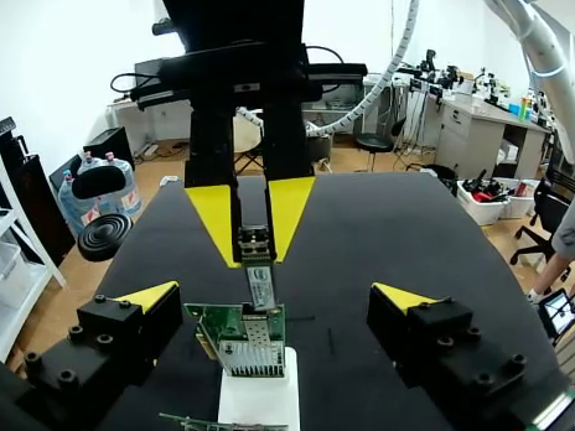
Input: Quick one: depth of the optical module located at (258, 275)? Answer in metres.
Output: 0.13 metres or so.
Input: Range to pixel (319, 248)? Answer in metres.
Output: The depth is 0.41 metres.
Input: Pixel (368, 0) or pixel (263, 343), which one's closer?
Output: Pretty sure it's pixel (263, 343).
Input: Is pixel (428, 71) nearer the camera than pixel (98, 271) is? Reply YES or NO.
Output: NO.
Input: From where the camera stands, is pixel (476, 144) or pixel (119, 58) closer?
Output: Pixel (476, 144), I think.
Input: Checking: how far is pixel (428, 71) from the optical module located at (258, 275)? Answer in metres.
Output: Looks like 2.36 metres.
Input: Taking depth into account, what's the distance between pixel (263, 343) and pixel (368, 0)? Answer in metres.
Output: About 3.06 metres apart.
